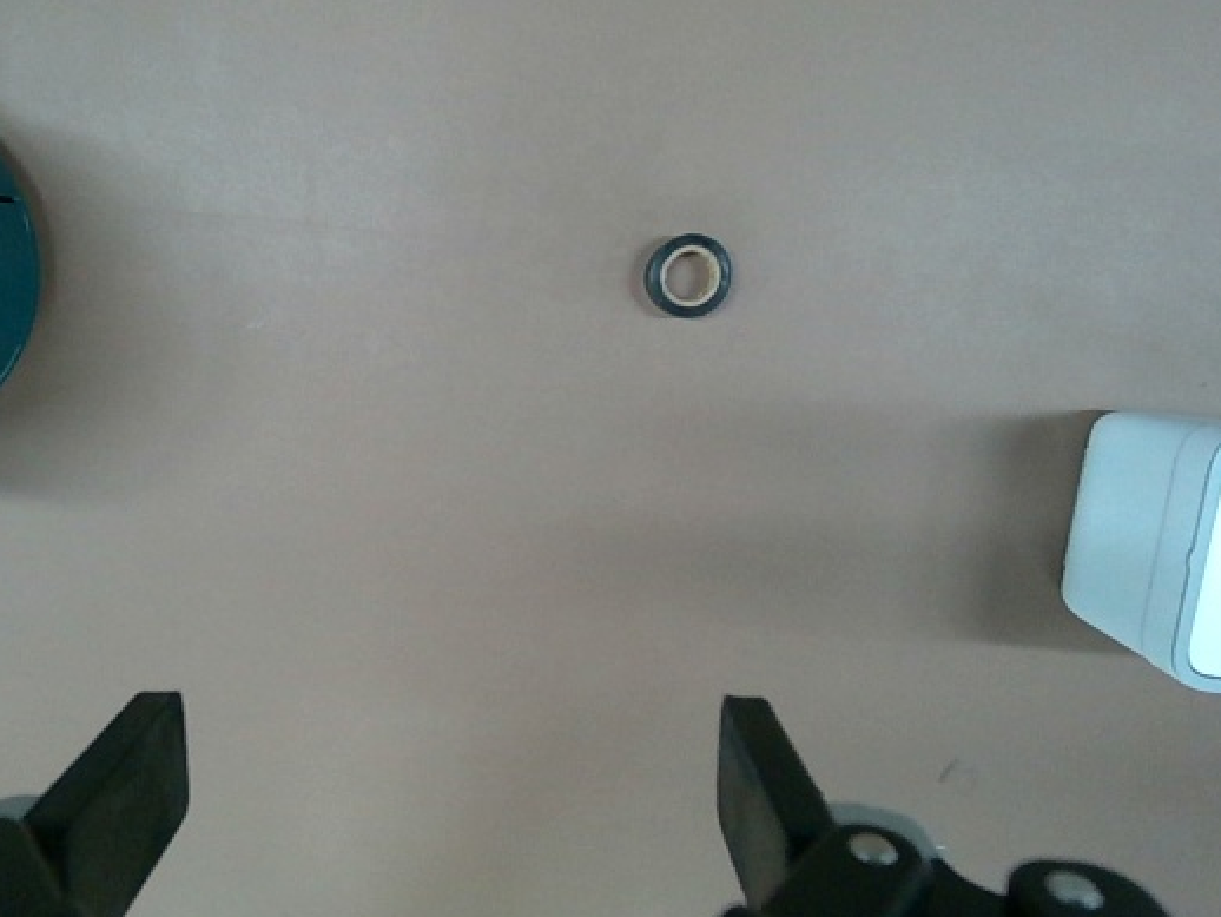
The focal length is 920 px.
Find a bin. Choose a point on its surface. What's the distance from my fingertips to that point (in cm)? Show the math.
Where the fingertips would meet: at (452, 756), depth ≈ 16.4 cm
Bin: at (1163, 574), depth ≈ 51.7 cm
Ahead = object depth - fingertip depth = 51.7 - 16.4 = 35.3 cm
Right of the fingertips ≈ 38.4 cm
Down from the fingertips ≈ 3.1 cm
Straight-line distance = √(ahead² + right² + down²) = √(35.3² + 38.4² + 3.1²) = 52.3 cm
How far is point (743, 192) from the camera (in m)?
0.586
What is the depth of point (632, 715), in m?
0.633
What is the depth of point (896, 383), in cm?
60.1
